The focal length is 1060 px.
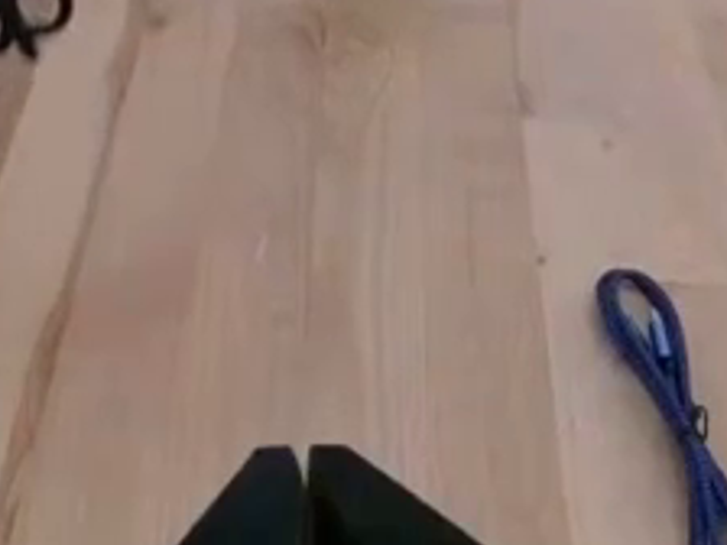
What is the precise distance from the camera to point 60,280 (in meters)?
0.41

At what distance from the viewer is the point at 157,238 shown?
0.44 m

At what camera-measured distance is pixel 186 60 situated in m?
0.52

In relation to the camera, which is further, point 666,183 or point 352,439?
point 666,183

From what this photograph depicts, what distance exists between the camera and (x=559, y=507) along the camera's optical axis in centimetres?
37.0

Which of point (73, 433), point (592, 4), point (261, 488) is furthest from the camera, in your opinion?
point (592, 4)

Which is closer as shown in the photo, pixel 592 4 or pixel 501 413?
pixel 501 413

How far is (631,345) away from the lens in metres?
0.42

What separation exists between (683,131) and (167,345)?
265 mm

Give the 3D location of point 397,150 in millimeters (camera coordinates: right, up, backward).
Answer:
(13, 55, -487)

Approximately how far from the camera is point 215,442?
0.37 m

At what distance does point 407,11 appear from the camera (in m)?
0.56

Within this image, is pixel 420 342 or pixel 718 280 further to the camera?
pixel 718 280

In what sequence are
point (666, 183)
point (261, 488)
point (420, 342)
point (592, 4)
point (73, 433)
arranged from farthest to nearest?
point (592, 4), point (666, 183), point (420, 342), point (73, 433), point (261, 488)

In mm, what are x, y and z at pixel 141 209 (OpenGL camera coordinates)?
(-97, 27, -447)

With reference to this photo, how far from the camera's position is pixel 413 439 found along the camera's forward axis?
1.252 ft

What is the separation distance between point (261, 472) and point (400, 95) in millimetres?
431

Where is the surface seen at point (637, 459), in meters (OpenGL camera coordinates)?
(0.094, -0.066, -0.387)

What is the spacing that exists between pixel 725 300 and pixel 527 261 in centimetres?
7.8

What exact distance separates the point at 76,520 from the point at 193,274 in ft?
0.39

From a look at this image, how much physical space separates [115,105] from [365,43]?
131mm

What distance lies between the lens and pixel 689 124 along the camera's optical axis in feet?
1.70

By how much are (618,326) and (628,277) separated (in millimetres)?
29
